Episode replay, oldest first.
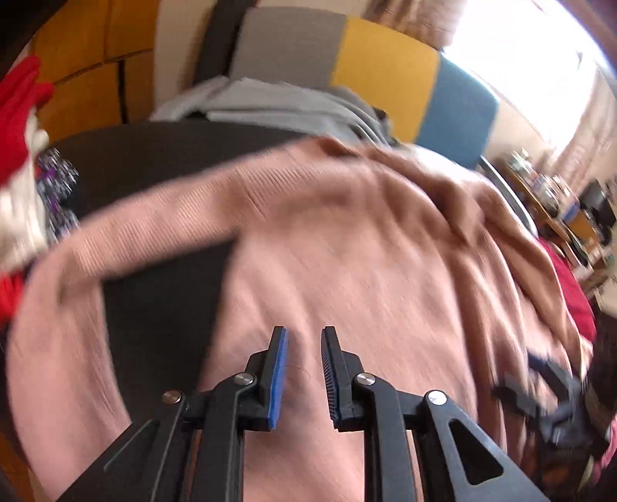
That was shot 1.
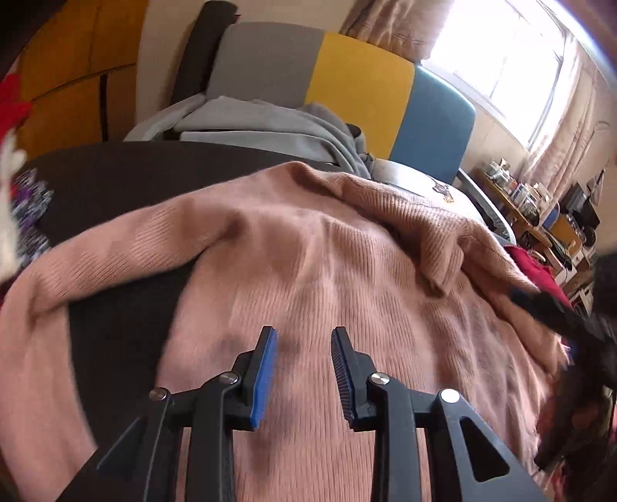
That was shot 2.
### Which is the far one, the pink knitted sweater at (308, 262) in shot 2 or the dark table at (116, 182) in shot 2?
the dark table

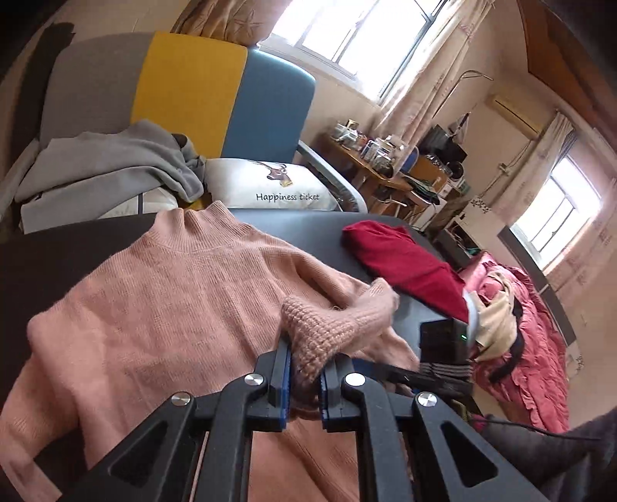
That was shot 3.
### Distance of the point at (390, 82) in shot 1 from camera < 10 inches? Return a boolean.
false

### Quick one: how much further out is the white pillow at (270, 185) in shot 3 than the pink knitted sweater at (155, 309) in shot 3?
20.4 inches

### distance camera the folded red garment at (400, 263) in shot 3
22.4 inches

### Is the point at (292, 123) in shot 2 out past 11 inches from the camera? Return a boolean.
true

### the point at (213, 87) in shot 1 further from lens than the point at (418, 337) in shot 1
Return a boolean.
true

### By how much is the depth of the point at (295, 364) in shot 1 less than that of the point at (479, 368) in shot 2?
1.7 inches

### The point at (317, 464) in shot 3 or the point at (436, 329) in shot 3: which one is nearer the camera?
the point at (317, 464) in shot 3

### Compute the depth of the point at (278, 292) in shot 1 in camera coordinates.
6.4 inches

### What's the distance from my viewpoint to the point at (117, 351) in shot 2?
5.2 inches

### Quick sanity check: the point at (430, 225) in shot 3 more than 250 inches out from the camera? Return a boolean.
false

